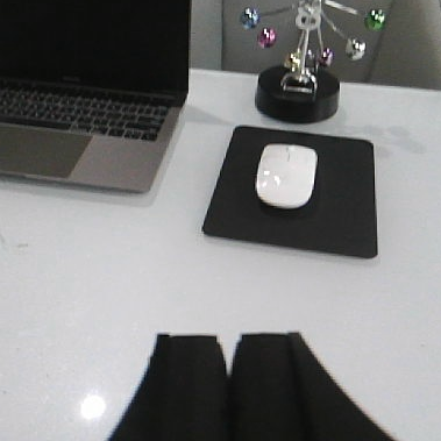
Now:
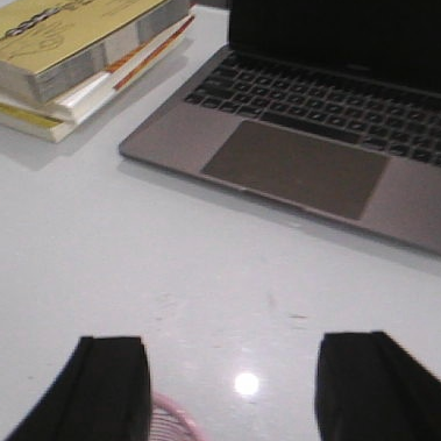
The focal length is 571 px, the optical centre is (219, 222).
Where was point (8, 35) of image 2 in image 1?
out of view
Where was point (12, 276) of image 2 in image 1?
out of view
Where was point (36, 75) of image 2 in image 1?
out of view
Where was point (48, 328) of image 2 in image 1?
out of view
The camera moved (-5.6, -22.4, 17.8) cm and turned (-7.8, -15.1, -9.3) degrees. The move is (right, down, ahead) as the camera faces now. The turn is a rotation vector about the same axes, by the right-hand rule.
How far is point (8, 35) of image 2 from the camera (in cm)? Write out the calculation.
In image 1: out of view, so can't triangulate
Depth by eye: about 53.8 cm
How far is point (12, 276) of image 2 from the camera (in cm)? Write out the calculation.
In image 1: out of view, so can't triangulate
Depth by eye: about 41.3 cm
